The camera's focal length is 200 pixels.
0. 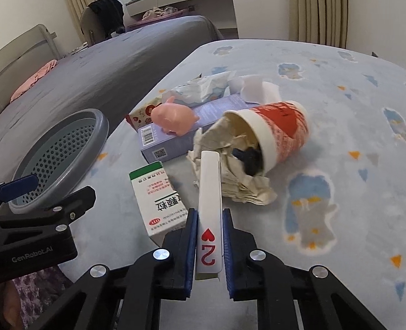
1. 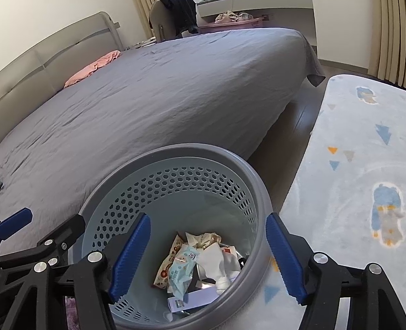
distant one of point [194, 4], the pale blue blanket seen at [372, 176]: Point [194, 4].
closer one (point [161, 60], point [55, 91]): Point [161, 60].
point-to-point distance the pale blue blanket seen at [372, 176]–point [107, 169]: 407 mm.
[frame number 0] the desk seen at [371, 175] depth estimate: 169 mm.
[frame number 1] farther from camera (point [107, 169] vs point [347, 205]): Point [107, 169].
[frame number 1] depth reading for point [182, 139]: 414 mm.
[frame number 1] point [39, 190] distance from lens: 318 mm.
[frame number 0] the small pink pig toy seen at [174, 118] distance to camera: 203 mm.
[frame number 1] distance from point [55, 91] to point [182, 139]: 2001 mm.
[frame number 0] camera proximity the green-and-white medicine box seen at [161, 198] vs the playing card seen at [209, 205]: The playing card.
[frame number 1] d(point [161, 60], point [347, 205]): 841 mm.
